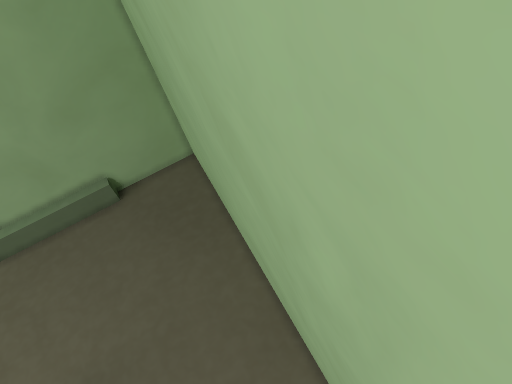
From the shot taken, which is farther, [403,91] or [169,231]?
[169,231]

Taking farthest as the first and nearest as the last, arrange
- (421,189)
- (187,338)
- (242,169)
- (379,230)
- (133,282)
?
1. (133,282)
2. (187,338)
3. (242,169)
4. (379,230)
5. (421,189)

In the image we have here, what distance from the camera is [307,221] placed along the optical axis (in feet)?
1.564

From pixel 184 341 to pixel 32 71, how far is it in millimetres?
1173

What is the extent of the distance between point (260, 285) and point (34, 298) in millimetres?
1003

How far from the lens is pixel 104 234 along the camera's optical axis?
80.19 inches

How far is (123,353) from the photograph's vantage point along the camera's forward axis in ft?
5.328

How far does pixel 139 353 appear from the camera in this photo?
1609mm

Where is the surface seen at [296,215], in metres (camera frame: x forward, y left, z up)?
(0.518, -0.048, -0.028)

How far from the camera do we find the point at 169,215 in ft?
6.620

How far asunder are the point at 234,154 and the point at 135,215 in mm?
1412

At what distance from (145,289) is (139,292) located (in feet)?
0.087

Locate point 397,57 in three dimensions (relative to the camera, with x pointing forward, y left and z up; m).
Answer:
(0.170, -0.055, 0.052)

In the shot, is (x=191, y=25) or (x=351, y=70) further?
(x=191, y=25)

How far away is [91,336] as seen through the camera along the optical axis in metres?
1.702

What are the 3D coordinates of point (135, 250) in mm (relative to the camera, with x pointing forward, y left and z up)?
(1930, 532, -258)

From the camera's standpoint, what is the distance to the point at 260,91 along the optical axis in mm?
390

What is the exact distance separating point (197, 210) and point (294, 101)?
1.714 metres

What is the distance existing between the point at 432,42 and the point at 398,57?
0.075 ft

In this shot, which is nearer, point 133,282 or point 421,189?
point 421,189

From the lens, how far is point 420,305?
281mm

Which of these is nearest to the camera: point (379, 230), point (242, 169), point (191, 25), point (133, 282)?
point (379, 230)

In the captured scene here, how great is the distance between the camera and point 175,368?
5.052ft
